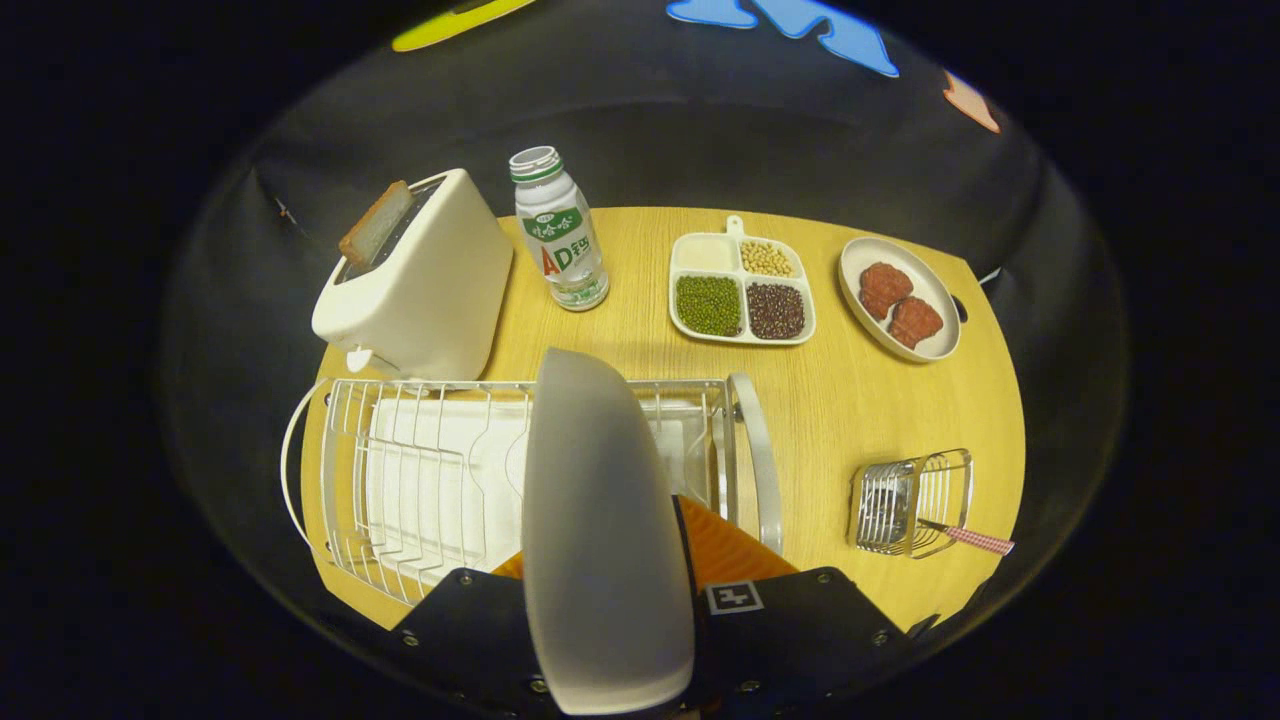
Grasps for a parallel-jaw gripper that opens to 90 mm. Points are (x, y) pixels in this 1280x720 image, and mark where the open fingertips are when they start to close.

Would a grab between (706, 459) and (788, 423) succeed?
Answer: Yes

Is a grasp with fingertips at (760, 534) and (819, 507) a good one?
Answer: No

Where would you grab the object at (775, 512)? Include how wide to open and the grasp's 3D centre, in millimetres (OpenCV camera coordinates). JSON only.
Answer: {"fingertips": [[717, 449], [776, 425]], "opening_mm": 40, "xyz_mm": [59, 43, 183]}

